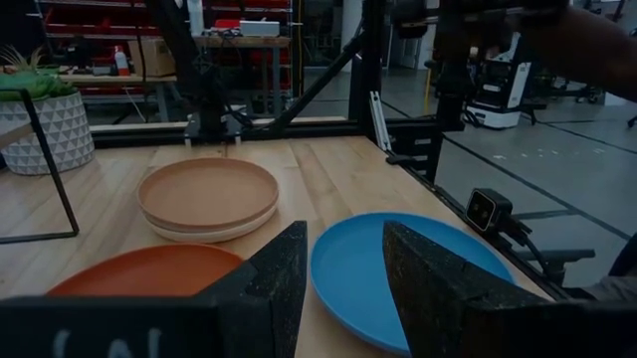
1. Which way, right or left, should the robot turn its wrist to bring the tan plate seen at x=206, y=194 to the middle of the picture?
left
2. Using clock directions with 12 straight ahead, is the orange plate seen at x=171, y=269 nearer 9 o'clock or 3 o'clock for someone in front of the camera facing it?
3 o'clock
